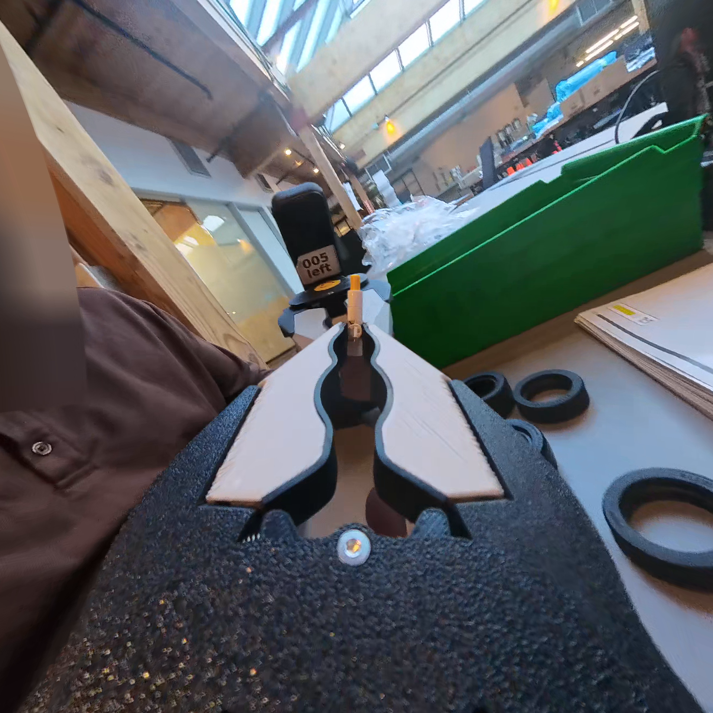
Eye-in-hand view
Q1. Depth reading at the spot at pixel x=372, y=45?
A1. 13.2 ft.

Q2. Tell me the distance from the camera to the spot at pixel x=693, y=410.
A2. 0.5 ft.

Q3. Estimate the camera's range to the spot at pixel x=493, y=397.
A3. 0.7 ft.

